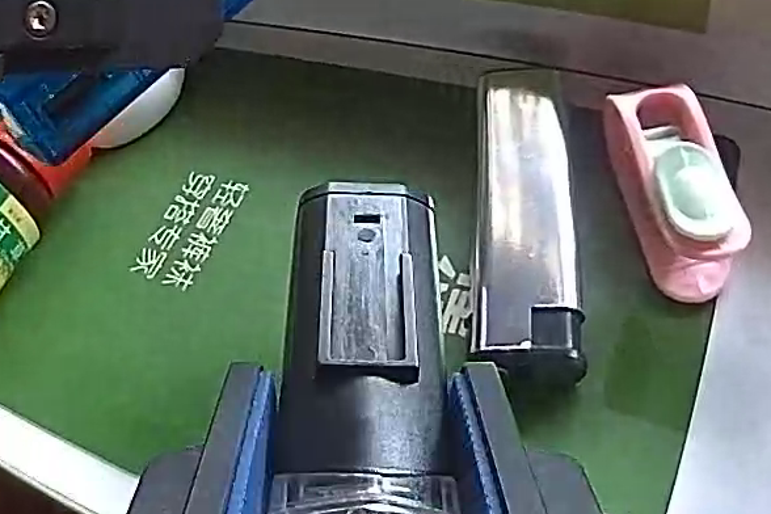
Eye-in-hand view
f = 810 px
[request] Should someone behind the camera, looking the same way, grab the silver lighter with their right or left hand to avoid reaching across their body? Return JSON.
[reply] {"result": "right"}
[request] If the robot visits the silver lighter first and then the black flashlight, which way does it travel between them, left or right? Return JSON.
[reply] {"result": "left"}
